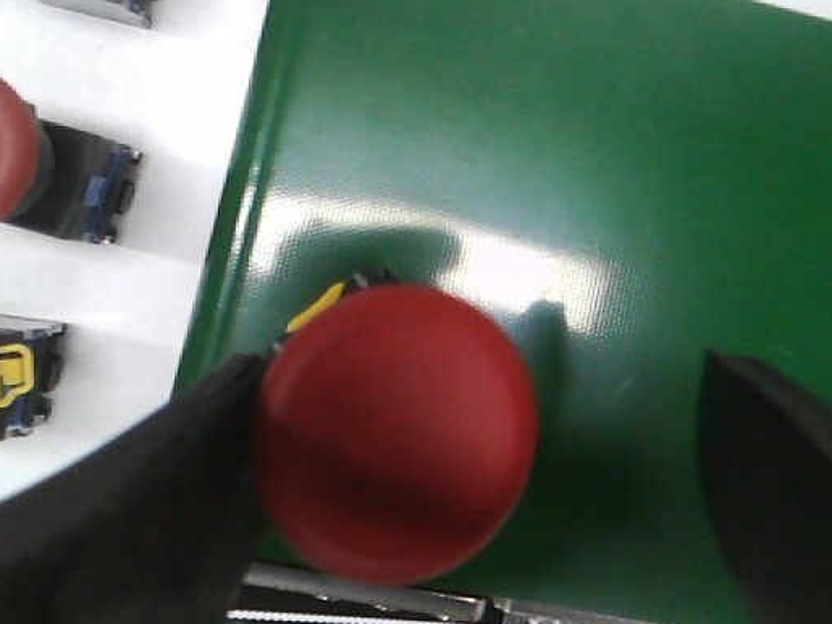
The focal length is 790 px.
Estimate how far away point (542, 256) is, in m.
0.185
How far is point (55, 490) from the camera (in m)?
0.076
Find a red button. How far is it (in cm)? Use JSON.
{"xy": [399, 409], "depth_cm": 10.7}
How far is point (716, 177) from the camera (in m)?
0.191
